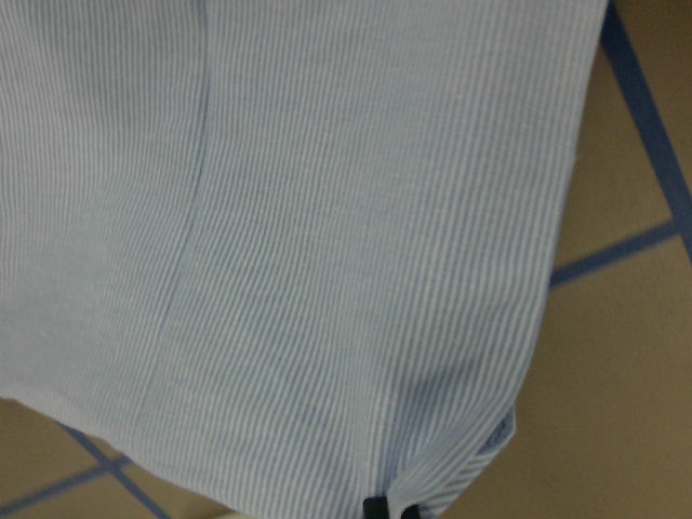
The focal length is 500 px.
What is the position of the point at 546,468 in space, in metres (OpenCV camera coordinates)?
(0.119, 0.126, 0.298)

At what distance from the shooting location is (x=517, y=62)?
0.19 metres

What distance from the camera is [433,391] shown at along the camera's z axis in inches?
7.21

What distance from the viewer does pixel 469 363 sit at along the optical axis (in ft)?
0.61

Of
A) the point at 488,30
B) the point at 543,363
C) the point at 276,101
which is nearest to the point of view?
the point at 488,30

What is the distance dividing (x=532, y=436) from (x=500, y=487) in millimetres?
45

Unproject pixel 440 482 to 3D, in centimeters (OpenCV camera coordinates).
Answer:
(3.2, 7.7, 17.0)

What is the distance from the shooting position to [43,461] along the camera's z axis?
14.89 inches

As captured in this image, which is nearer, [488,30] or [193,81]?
[488,30]

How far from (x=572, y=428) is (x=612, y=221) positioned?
12.5 centimetres

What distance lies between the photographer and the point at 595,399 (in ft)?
0.89

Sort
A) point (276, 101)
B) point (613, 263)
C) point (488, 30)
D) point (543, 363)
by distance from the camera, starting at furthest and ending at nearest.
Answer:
point (543, 363)
point (613, 263)
point (276, 101)
point (488, 30)

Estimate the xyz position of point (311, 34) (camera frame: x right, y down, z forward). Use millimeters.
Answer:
(-15, -94, 209)

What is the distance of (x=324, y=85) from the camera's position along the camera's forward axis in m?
0.21

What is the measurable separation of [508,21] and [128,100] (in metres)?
0.17

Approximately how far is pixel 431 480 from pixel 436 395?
29 mm

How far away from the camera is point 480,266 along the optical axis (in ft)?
0.62

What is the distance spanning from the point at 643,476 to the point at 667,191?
171 millimetres

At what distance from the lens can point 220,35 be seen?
0.22 m

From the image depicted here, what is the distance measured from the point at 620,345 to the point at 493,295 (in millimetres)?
113

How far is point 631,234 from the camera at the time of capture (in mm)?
233

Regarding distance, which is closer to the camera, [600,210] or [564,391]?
[600,210]

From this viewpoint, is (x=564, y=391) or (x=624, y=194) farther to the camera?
(x=564, y=391)
